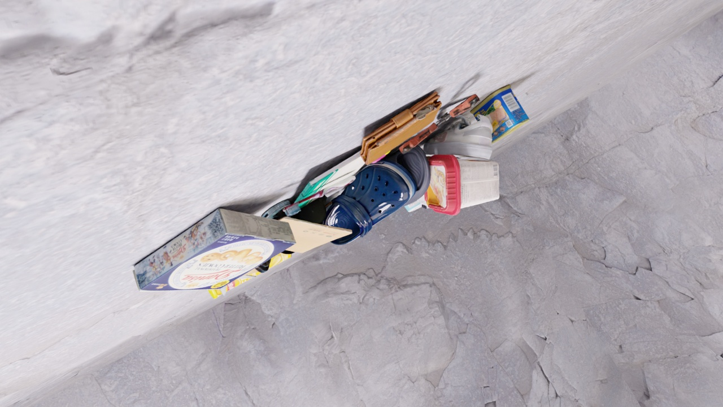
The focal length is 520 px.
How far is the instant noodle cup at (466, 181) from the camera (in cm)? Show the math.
Edge pixels: (427, 190), (499, 190)
Physical size across the view ≈ 14.3 cm
Size in pixels = 499 - 427 = 72 px
Distance from the camera = focal length * physical size / size in pixels = 520 * 14.3 / 72 = 103.3 cm
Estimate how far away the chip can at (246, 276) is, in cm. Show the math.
Edge pixels: (210, 295), (292, 253)
Physical size across the view ≈ 22.3 cm
Size in pixels = sqrt((292 - 210)^2 + (295 - 253)^2) = 92 px
Distance from the camera = focal length * physical size / size in pixels = 520 * 22.3 / 92 = 126.0 cm
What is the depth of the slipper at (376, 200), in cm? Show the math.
Edge pixels: (331, 242), (413, 179)
Physical size across the view ≈ 20.2 cm
Size in pixels = sqrt((413 - 331)^2 + (242 - 179)^2) = 103 px
Distance from the camera = focal length * physical size / size in pixels = 520 * 20.2 / 103 = 102.0 cm
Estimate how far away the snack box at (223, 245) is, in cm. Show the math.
Edge pixels: (144, 290), (267, 218)
Physical size across the view ≈ 22.4 cm
Size in pixels = sqrt((267 - 144)^2 + (290 - 218)^2) = 143 px
Distance from the camera = focal length * physical size / size in pixels = 520 * 22.4 / 143 = 81.5 cm
